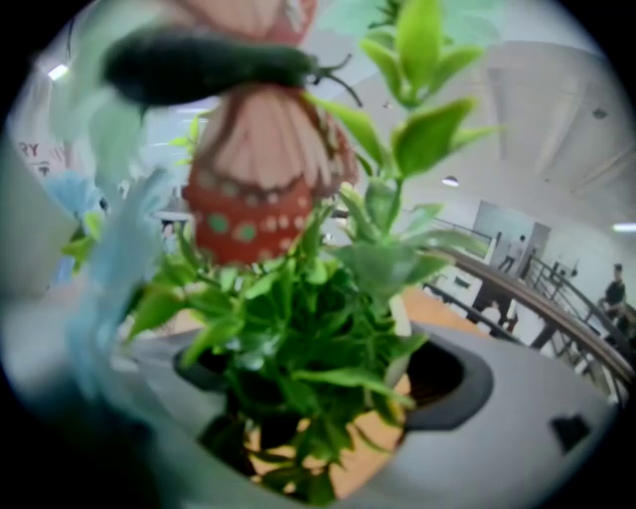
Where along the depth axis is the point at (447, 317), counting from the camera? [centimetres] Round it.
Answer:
47 centimetres
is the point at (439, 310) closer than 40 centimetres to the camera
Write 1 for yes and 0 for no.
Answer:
0
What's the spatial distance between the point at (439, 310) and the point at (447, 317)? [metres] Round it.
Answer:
0.05 metres
